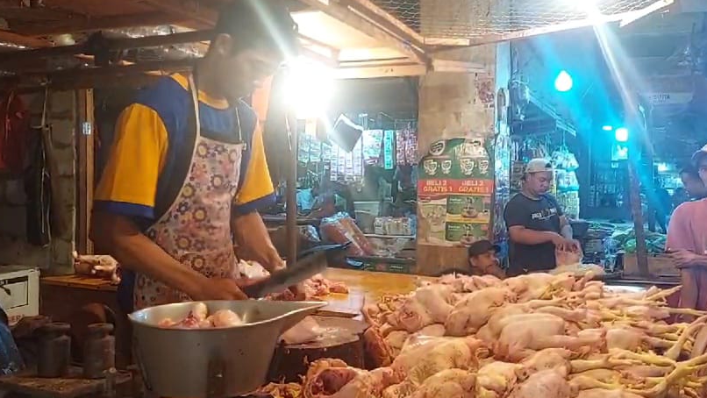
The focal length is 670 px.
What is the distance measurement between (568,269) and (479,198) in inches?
69.4

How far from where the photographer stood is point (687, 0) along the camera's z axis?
472cm

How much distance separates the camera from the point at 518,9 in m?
5.27

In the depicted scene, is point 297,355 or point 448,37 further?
point 448,37

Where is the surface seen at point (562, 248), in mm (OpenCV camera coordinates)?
(1920, 455, 6212)

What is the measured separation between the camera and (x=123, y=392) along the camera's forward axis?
167cm

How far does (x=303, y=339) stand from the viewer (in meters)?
2.42

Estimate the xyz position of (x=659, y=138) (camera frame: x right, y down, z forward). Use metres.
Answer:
(6.61, -1.32, 14.65)

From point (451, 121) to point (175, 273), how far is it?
4.04m

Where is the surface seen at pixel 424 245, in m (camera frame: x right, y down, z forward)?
(0.65, 0.43, 6.17)

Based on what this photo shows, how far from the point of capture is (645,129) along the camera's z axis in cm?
1279

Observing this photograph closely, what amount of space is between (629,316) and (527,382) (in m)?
1.31

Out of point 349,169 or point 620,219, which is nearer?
point 349,169

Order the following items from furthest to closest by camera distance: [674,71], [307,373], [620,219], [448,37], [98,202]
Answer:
[620,219]
[674,71]
[448,37]
[98,202]
[307,373]

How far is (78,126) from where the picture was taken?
6918 mm

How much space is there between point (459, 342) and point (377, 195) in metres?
8.82

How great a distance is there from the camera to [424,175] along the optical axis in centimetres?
619

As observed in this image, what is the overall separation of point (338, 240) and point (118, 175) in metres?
6.04

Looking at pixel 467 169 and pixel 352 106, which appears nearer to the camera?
pixel 467 169

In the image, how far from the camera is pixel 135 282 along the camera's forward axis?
286cm

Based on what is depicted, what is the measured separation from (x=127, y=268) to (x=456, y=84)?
3.99m

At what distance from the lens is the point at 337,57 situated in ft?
17.6

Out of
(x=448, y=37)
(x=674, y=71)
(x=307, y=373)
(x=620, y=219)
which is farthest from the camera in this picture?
(x=620, y=219)
